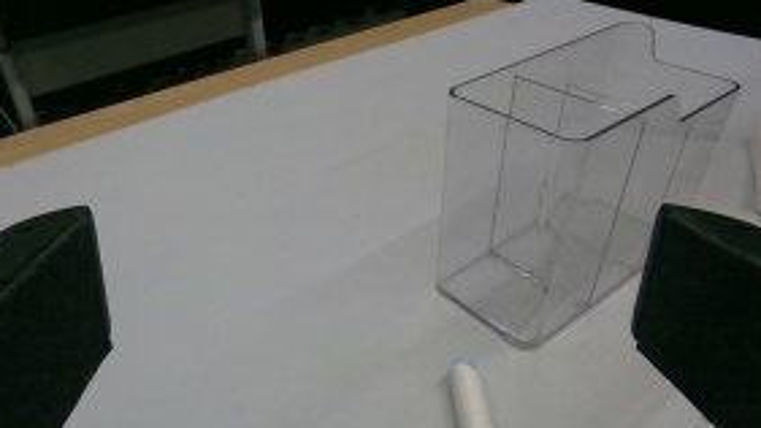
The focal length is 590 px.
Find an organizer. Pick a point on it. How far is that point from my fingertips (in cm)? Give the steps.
Where the fingertips would meet: at (379, 267), depth ≈ 11.2 cm
Organizer: at (637, 128), depth ≈ 21.3 cm
Ahead = object depth - fingertip depth = 21.3 - 11.2 = 10.1 cm
Right of the fingertips ≈ 10.3 cm
Down from the fingertips ≈ -4.9 cm
Straight-line distance = √(ahead² + right² + down²) = √(10.1² + 10.3² + (-4.9)²) = 15.2 cm
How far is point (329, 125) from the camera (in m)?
0.45
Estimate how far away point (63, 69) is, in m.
1.70
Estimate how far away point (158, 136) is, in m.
0.45
